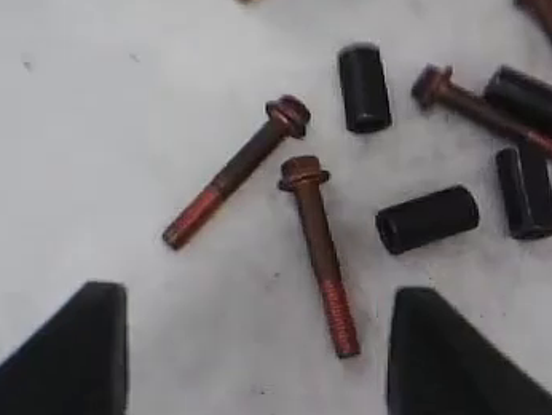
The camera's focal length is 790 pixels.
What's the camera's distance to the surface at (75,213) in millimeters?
300 millimetres
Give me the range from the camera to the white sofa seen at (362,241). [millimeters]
I don't see any white sofa in this image.
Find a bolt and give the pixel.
(318,251)
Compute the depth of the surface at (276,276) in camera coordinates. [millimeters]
300 millimetres
